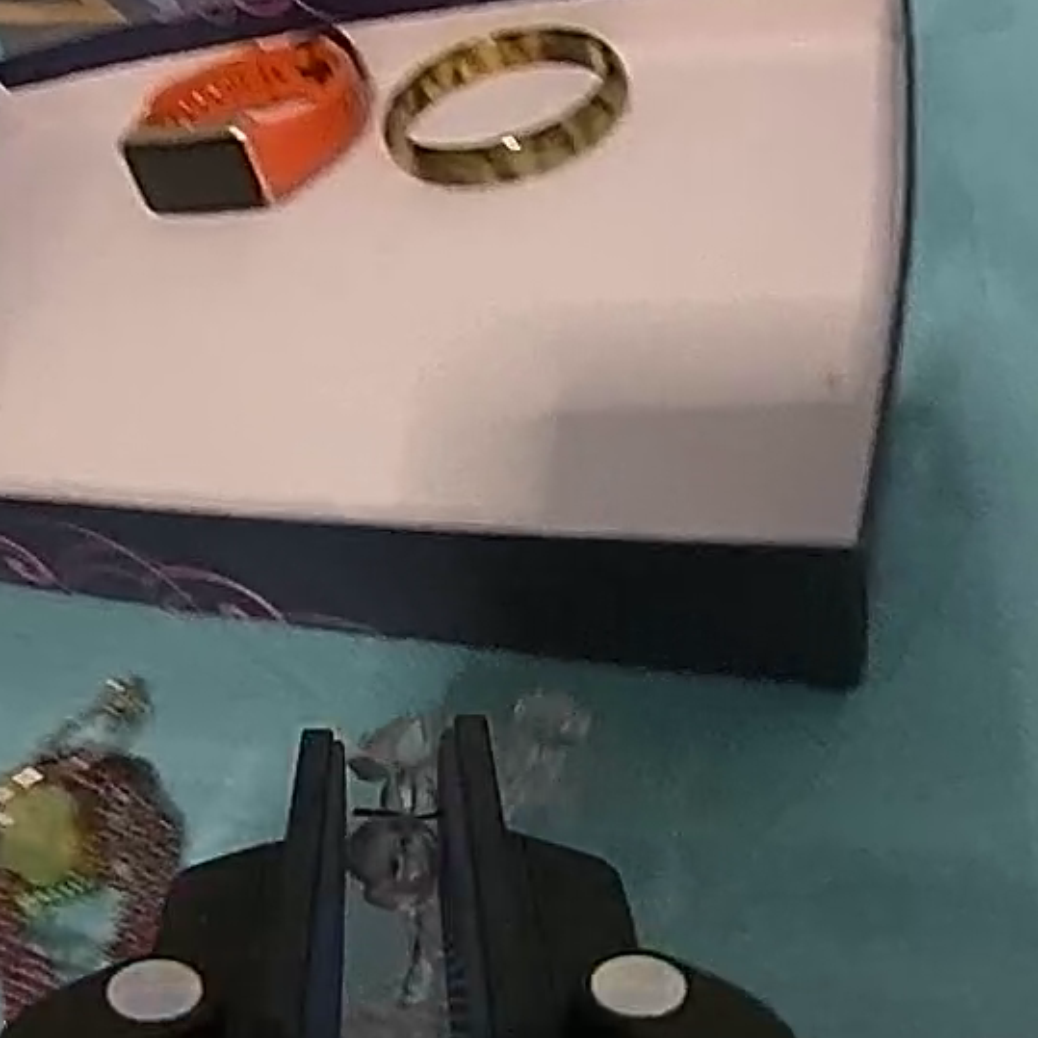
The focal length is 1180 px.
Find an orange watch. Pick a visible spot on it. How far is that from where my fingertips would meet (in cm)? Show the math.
Where the fingertips would meet: at (391, 800), depth ≈ 12.9 cm
Orange watch: at (232, 135), depth ≈ 27.6 cm
Forward = object depth - fingertip depth = 27.6 - 12.9 = 14.7 cm
Right of the fingertips ≈ -3.7 cm
Down from the fingertips ≈ -11.9 cm
Straight-line distance = √(forward² + right² + down²) = √(14.7² + (-3.7)² + (-11.9)²) = 19.3 cm
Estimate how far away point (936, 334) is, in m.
0.191
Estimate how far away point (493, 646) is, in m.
0.179
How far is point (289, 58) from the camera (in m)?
0.319
